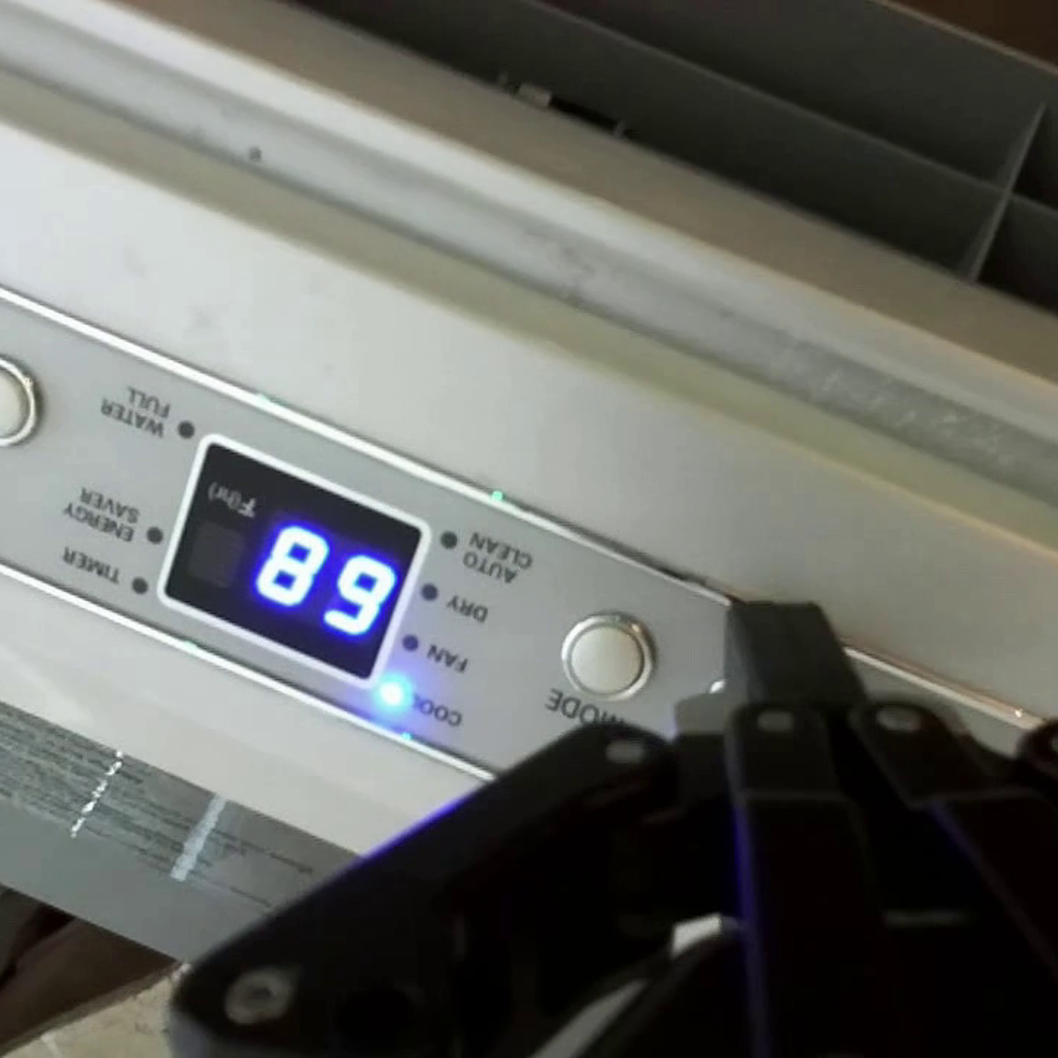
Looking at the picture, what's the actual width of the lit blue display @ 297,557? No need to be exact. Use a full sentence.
A grasp on the lit blue display @ 297,557 requires a jaw opening of about 42 mm.
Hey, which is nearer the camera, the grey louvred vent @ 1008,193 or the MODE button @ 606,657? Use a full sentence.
Looking at the grey louvred vent @ 1008,193 and the MODE button @ 606,657, the camera sits closer to the MODE button.
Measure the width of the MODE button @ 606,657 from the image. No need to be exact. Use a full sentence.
The width of the MODE button @ 606,657 is 16 mm.
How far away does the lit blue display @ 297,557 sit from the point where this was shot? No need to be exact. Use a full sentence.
The distance between the lens and the lit blue display @ 297,557 is 187 mm.
